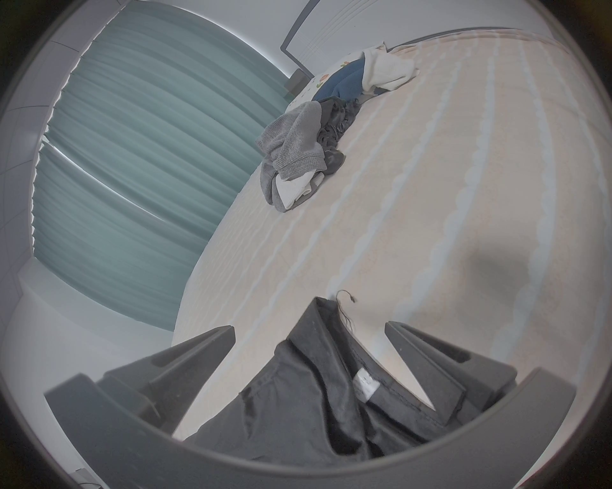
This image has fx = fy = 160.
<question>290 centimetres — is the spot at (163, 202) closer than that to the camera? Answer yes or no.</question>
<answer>Yes.</answer>
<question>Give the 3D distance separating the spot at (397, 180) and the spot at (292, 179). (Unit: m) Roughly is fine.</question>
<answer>0.18 metres.</answer>
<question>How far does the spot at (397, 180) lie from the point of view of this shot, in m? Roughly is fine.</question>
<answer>0.17 metres.</answer>
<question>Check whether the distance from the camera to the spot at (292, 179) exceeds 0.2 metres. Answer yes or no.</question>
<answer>Yes.</answer>
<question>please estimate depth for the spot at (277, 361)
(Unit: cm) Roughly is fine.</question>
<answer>17 centimetres.</answer>
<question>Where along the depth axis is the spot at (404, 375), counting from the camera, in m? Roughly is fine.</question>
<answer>0.09 metres.</answer>
